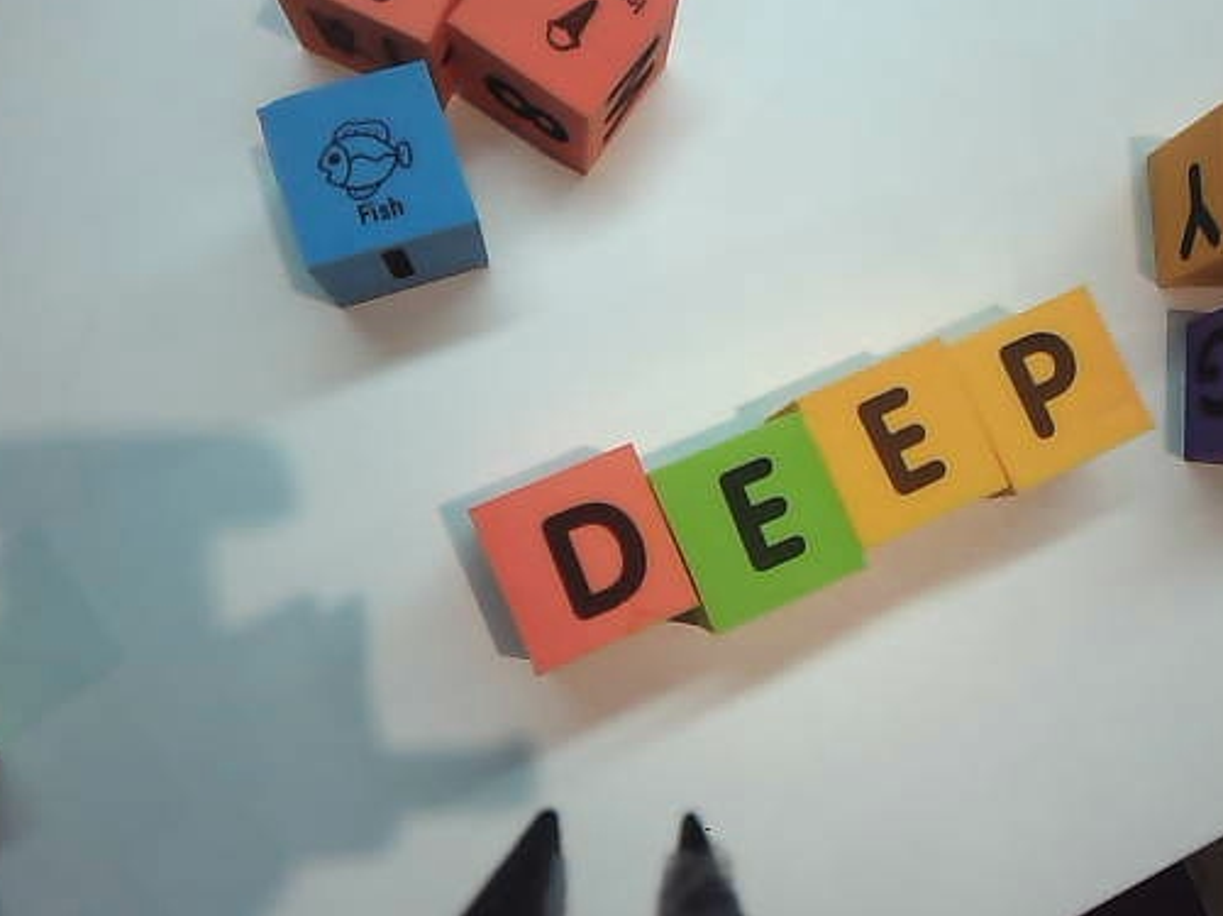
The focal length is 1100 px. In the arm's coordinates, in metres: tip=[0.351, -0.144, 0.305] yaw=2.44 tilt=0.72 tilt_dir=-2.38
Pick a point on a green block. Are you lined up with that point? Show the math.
Green block: at (750, 506)
Where the gripper would land if it went straight down: (608, 703)
Gap right in the image ~ 0.038 m
Gap up in the image ~ 0.058 m
Image right, in the arm's axes = (cos(yaw), sin(yaw)) = (cos(2.44), sin(2.44)) = (-0.764, 0.645)
Image up, in the arm's axes = (-sin(yaw), cos(yaw)) = (-0.645, -0.764)
Move = gap right * image right + gap up * image up = 0.038 * (-0.764, 0.645) + 0.058 * (-0.645, -0.764) = (-0.066, -0.020) m
New position = tip + move = (0.351, -0.144) + (-0.066, -0.020) = (0.285, -0.164) m
Distance to move = sqrt((-0.066)**2 + (-0.020)**2) = 0.069 m
Lined up (within 0.02 m)? 0.069 >= 0.02, so no
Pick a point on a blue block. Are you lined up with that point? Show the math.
Blue block: at (360, 147)
Where the gripper would land if it went straight down: (608, 703)
Gap right in the image ~ -0.079 m
Gap up in the image ~ 0.156 m
Image right, in the arm's axes = (cos(yaw), sin(yaw)) = (cos(2.44), sin(2.44)) = (-0.764, 0.645)
Image up, in the arm's axes = (-sin(yaw), cos(yaw)) = (-0.645, -0.764)
Move = gap right * image right + gap up * image up = -0.079 * (-0.764, 0.645) + 0.156 * (-0.645, -0.764) = (-0.040, -0.170) m
New position = tip + move = (0.351, -0.144) + (-0.040, -0.170) = (0.311, -0.314) m
Distance to move = sqrt((-0.040)**2 + (-0.170)**2) = 0.175 m
Lined up (within 0.02 m)? 0.175 >= 0.02, so no
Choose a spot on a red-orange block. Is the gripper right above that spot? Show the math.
Red-orange block: at (562, 32)
Where the gripper would land if it went straight down: (608, 703)
Gap right in the image ~ -0.024 m
Gap up in the image ~ 0.196 m
Image right, in the arm's axes = (cos(yaw), sin(yaw)) = (cos(2.44), sin(2.44)) = (-0.764, 0.645)
Image up, in the arm's axes = (-sin(yaw), cos(yaw)) = (-0.645, -0.764)
Move = gap right * image right + gap up * image up = -0.024 * (-0.764, 0.645) + 0.196 * (-0.645, -0.764) = (-0.108, -0.165) m
New position = tip + move = (0.351, -0.144) + (-0.108, -0.165) = (0.243, -0.309) m
Distance to move = sqrt((-0.108)**2 + (-0.165)**2) = 0.197 m
Lined up (within 0.02 m)? 0.197 >= 0.02, so no
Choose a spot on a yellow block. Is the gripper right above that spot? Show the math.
Yellow block: at (1050, 384)
Where the gripper would land if it went straight down: (608, 703)
Gap right in the image ~ 0.130 m
Gap up in the image ~ 0.101 m
Image right, in the arm's axes = (cos(yaw), sin(yaw)) = (cos(2.44), sin(2.44)) = (-0.764, 0.645)
Image up, in the arm's axes = (-sin(yaw), cos(yaw)) = (-0.645, -0.764)
Move = gap right * image right + gap up * image up = 0.130 * (-0.764, 0.645) + 0.101 * (-0.645, -0.764) = (-0.164, 0.007) m
New position = tip + move = (0.351, -0.144) + (-0.164, 0.007) = (0.187, -0.137) m
Distance to move = sqrt((-0.164)**2 + 0.007**2) = 0.164 m
Lined up (within 0.02 m)? 0.164 >= 0.02, so no
